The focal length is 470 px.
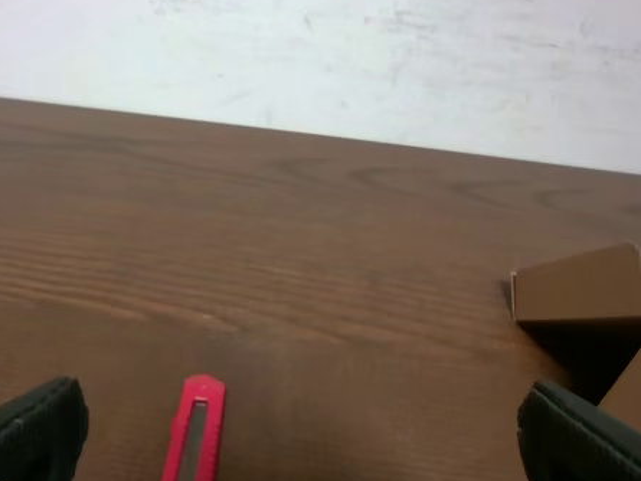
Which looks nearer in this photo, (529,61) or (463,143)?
(529,61)

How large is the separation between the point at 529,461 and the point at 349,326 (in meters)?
0.24

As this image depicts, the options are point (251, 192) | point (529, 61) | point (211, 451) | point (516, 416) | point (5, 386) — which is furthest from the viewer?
point (529, 61)

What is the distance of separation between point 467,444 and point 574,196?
1.246 feet

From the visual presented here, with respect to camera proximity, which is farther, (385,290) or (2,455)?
(385,290)

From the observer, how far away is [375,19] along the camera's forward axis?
1.658 feet

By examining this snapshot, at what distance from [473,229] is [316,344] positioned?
222 millimetres

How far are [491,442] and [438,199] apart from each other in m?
0.28

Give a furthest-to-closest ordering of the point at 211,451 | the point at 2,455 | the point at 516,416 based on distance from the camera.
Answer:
the point at 516,416, the point at 211,451, the point at 2,455

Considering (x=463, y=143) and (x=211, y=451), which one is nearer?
(x=211, y=451)

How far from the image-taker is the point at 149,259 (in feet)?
1.18

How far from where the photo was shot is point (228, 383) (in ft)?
0.91

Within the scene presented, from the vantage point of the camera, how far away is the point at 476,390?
29.9 centimetres

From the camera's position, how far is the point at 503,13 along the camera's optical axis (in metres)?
0.50

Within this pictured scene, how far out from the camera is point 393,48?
1.711 ft

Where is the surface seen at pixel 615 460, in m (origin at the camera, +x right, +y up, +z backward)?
(0.044, -0.033, -0.071)

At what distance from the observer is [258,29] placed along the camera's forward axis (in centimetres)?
51.6

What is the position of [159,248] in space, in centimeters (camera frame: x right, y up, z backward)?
(-13.1, -0.6, -37.2)

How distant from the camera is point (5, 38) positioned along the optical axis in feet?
1.75

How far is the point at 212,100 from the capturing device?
1.854 feet

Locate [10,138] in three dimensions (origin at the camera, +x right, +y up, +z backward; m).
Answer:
(-0.338, 0.111, -0.491)

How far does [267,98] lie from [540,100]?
12.57 inches

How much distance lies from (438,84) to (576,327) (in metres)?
0.34
